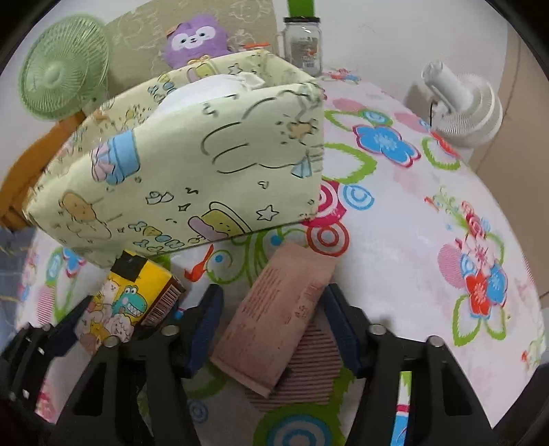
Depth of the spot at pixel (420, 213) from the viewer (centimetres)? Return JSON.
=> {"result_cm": 14.6}
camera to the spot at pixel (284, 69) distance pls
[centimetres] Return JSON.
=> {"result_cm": 9.5}
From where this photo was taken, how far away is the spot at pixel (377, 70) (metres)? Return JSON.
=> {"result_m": 0.430}
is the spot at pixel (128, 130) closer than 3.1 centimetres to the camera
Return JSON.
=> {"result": false}
